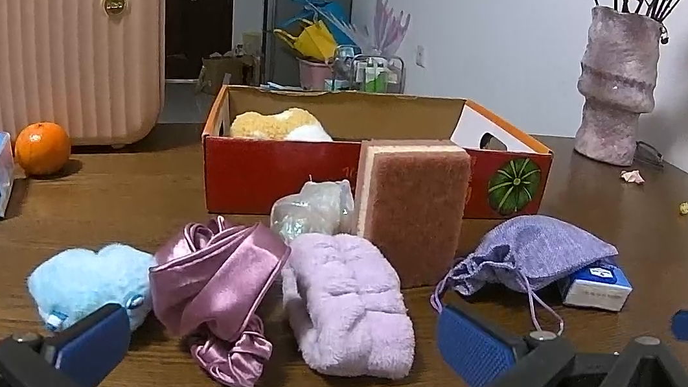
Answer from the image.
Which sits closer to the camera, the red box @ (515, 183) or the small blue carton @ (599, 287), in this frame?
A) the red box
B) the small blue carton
B
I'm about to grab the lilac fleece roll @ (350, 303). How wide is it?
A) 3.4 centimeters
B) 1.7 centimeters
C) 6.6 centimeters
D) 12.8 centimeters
C
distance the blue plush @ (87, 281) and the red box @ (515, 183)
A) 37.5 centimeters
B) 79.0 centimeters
A
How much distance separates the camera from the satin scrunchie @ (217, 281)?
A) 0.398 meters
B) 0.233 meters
B
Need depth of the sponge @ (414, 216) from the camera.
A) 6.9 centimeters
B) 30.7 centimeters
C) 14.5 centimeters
B
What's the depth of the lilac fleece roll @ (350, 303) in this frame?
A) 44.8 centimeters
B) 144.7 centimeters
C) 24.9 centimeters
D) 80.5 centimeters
C
